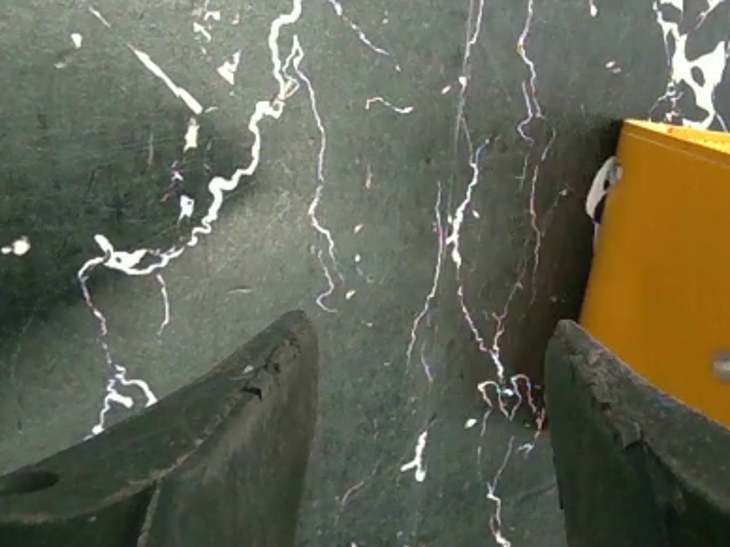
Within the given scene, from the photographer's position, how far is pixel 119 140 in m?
0.16

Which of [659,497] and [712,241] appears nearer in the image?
[659,497]

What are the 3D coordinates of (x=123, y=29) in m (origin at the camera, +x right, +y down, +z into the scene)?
(-0.044, -0.045, 0.152)

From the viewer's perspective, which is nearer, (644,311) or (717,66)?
(644,311)

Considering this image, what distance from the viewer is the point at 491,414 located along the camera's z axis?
0.24 metres

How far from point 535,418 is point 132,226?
147mm

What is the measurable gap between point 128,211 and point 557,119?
11.8 cm

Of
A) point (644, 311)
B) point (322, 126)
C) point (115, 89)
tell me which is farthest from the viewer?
point (644, 311)

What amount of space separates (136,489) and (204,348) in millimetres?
113

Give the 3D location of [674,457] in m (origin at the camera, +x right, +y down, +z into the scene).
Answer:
(0.031, 0.018, 0.079)

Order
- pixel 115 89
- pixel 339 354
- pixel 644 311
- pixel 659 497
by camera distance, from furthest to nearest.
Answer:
1. pixel 644 311
2. pixel 339 354
3. pixel 115 89
4. pixel 659 497

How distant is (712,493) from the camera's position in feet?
0.22

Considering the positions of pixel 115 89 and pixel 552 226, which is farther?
pixel 552 226

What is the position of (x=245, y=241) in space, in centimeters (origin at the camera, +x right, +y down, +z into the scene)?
(-2.5, -0.7, 18.0)

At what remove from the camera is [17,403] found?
6.51 inches

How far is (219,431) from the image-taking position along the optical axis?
0.09 meters

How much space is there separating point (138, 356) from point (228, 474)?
9.2 cm

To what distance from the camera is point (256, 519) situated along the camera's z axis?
4.11 inches

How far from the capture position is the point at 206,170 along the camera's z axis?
0.558 ft

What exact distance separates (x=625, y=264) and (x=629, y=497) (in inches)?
6.36

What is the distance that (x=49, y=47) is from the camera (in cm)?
14.7

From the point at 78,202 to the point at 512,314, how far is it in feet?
0.42

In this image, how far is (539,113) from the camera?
0.706 ft
